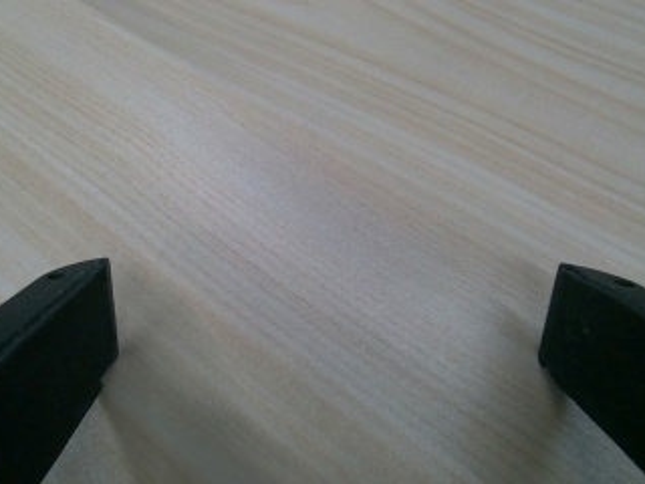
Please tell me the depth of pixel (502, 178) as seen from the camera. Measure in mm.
123 mm
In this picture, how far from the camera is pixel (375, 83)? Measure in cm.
13.6 cm
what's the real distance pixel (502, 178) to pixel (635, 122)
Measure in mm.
49 mm
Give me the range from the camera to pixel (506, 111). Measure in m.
0.134 m
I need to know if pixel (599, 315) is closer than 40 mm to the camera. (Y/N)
N
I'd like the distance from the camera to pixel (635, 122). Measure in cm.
13.7 cm
